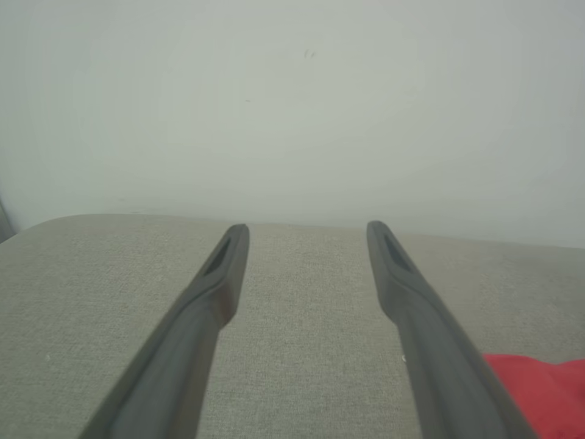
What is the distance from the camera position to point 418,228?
26.22 inches

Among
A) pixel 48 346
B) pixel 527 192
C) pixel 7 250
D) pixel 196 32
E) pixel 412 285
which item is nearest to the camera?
pixel 412 285

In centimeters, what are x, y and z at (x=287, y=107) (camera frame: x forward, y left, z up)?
(56.3, 0.8, 21.3)

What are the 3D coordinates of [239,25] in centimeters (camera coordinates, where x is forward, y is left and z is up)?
(50.5, 9.0, 33.3)

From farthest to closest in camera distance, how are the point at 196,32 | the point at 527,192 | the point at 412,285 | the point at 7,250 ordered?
the point at 527,192, the point at 196,32, the point at 7,250, the point at 412,285

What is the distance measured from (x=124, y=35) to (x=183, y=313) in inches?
24.81

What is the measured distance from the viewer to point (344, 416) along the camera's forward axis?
0.722 ft

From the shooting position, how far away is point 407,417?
0.717 feet

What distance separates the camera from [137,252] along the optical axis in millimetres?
395

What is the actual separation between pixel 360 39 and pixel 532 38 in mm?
318

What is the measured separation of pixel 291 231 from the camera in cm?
46.1

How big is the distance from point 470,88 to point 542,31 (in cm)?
15.6

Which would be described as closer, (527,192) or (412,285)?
(412,285)

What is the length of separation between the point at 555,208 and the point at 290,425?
29.88 inches

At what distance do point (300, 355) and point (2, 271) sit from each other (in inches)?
13.97

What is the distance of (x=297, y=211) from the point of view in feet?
2.18

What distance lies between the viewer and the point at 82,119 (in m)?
0.60

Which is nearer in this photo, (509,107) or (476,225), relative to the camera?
(509,107)

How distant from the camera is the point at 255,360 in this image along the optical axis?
258mm

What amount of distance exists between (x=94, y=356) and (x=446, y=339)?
0.29 meters

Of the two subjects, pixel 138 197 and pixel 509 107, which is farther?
pixel 138 197

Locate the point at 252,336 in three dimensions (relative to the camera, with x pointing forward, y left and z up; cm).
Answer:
(28.0, 3.6, -10.6)

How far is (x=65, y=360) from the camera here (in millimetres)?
256
